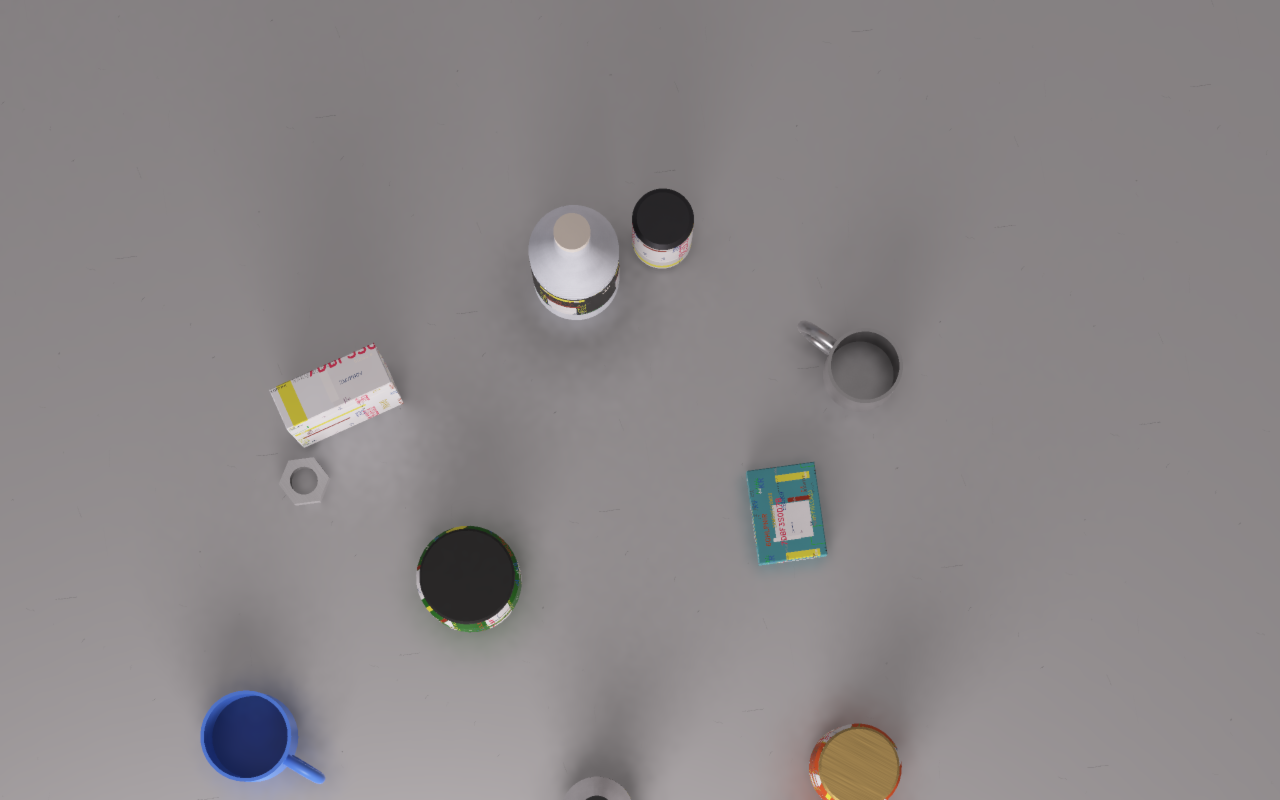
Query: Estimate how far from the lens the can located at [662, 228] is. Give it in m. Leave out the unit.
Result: 3.50
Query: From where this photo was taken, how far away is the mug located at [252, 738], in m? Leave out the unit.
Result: 3.59
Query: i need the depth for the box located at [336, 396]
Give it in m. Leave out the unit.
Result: 3.44
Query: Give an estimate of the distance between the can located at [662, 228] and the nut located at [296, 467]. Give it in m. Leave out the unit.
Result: 0.39
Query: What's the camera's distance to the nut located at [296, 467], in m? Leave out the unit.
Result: 3.60
